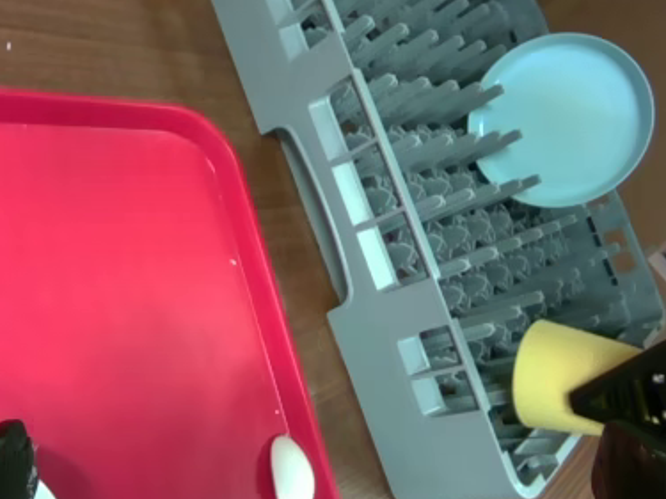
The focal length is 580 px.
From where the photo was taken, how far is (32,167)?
32.5 centimetres

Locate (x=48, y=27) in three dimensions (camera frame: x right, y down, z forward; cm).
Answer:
(-18.4, -14.3, 36.5)

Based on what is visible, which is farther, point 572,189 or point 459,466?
point 572,189

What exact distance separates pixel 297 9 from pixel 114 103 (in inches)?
6.13

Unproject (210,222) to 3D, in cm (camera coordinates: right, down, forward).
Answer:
(-8.6, -1.9, 40.2)

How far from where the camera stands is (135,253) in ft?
1.16

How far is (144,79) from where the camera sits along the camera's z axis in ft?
1.33

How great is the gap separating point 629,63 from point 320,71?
371 mm

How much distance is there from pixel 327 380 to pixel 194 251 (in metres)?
0.14

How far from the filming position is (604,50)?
2.028ft

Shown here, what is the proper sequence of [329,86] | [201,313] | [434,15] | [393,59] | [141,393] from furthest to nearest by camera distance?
1. [434,15]
2. [393,59]
3. [329,86]
4. [201,313]
5. [141,393]

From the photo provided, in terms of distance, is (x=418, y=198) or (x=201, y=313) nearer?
(x=201, y=313)

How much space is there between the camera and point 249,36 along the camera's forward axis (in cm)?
45.8

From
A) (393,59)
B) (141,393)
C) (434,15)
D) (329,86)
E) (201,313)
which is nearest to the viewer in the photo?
(141,393)

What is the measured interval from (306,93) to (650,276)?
0.55 m

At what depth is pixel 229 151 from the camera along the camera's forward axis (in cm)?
41.6

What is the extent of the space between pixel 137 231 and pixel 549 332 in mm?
295

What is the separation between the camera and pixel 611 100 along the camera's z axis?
2.007 ft

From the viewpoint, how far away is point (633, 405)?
0.35 metres

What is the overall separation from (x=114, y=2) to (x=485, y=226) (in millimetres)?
412

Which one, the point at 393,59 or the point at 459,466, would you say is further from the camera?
the point at 393,59

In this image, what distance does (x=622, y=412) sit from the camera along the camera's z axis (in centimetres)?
36.0

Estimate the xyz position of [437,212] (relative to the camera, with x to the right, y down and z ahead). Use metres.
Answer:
(0.101, -0.036, 0.560)
